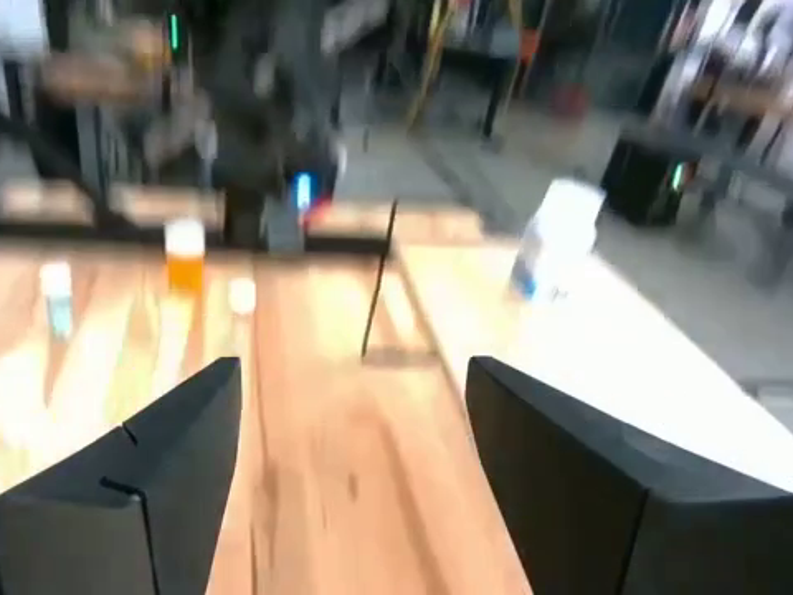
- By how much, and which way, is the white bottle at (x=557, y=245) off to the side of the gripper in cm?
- right 16.1 cm
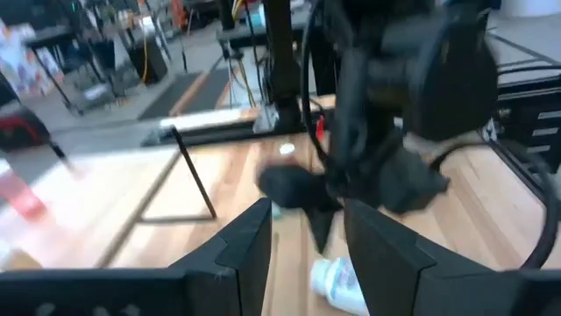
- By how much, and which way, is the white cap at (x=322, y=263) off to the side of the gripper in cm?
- right 3.6 cm
